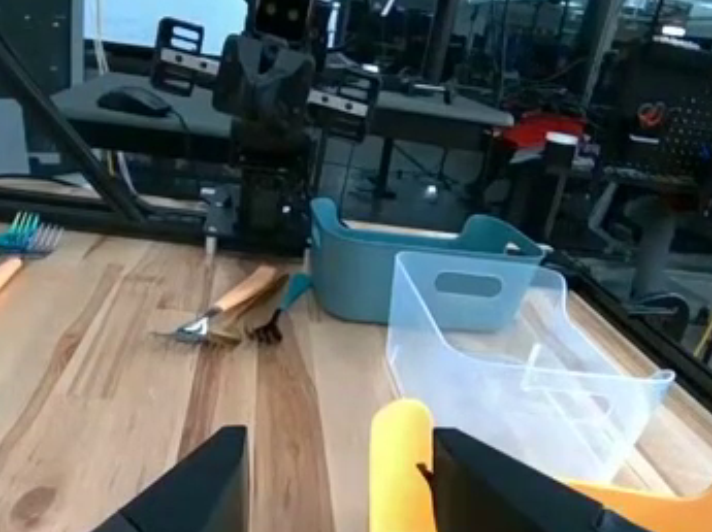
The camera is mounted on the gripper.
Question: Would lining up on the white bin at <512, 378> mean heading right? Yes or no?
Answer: Yes

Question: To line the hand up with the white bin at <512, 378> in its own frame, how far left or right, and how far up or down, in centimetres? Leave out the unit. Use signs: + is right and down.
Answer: (11.6, 9.9)

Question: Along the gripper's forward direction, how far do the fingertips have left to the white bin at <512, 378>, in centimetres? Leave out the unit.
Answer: 24.6

